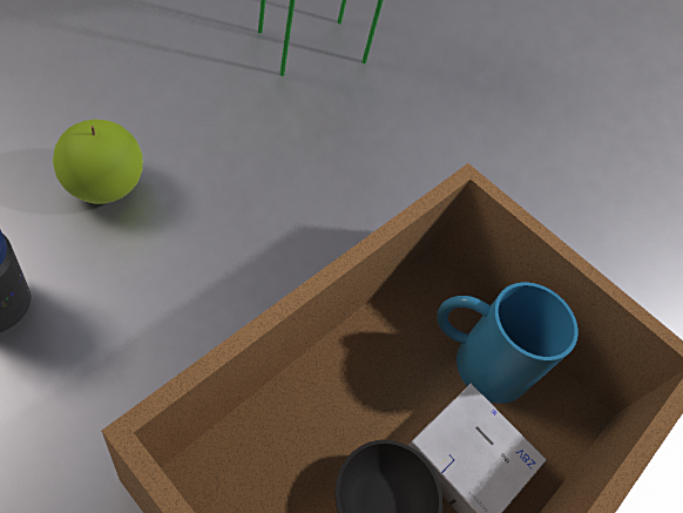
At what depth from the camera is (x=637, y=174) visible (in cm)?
80.3

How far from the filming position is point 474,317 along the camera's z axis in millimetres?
638

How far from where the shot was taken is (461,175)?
579 millimetres

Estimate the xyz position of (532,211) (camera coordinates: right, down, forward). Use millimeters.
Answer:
(219, -51, 735)

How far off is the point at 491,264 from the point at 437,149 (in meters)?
0.198

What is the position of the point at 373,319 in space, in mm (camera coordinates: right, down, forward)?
(31, 60, 616)

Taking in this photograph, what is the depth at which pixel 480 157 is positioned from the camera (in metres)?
0.767

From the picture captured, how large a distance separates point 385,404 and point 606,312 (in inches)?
8.05

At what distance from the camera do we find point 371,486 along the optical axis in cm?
52.7

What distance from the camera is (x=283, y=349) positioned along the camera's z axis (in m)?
0.523

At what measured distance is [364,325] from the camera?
61.0cm

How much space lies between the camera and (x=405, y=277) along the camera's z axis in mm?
649

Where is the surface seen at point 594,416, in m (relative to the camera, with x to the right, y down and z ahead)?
(0.235, 0.148, 0.604)

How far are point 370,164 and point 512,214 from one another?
8.37 inches

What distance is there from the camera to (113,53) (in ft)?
2.461
